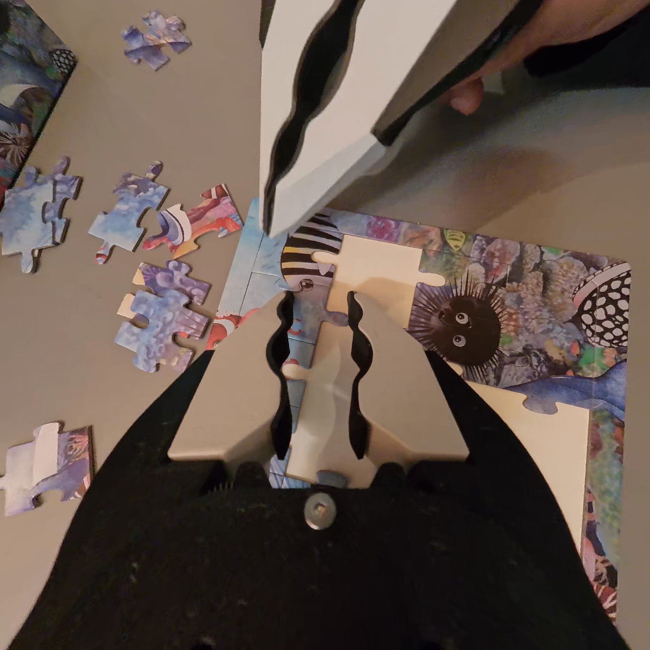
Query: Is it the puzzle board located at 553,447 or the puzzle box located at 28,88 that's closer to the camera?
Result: puzzle board
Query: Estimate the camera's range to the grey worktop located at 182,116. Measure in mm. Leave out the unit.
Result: 186
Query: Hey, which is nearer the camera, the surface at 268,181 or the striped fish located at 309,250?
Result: surface at 268,181
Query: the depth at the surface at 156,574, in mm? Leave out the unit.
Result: 43
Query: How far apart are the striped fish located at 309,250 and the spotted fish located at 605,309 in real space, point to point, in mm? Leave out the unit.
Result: 163
